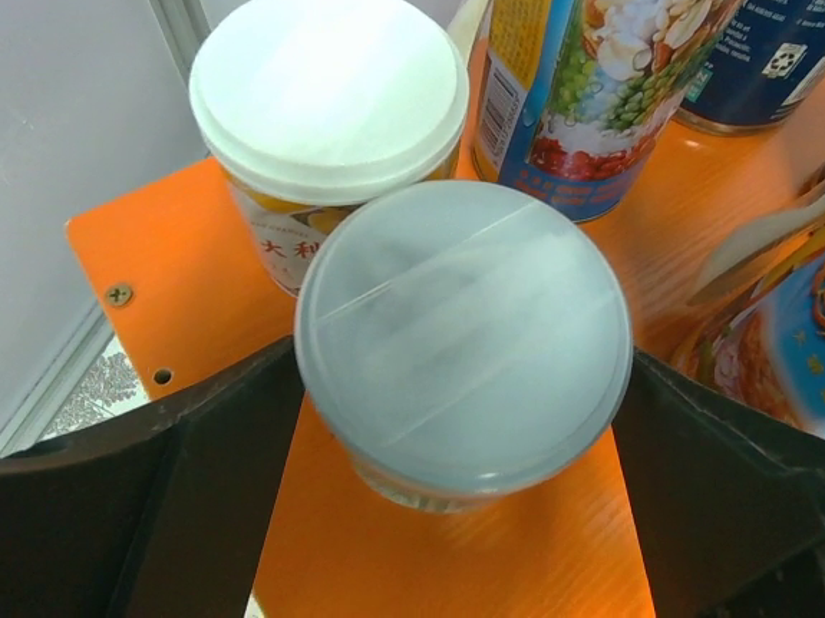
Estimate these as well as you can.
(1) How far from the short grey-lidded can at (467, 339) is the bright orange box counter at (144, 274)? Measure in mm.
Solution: 128 millimetres.
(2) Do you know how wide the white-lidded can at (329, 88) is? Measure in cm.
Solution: 6.3 centimetres.
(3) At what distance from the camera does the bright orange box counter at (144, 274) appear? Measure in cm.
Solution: 18.1 centimetres.
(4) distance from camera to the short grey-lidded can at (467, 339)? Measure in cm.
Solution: 10.9 centimetres.
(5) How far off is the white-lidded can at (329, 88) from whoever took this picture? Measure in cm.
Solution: 12.7 centimetres.
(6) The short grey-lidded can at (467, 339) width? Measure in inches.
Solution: 2.6 inches.
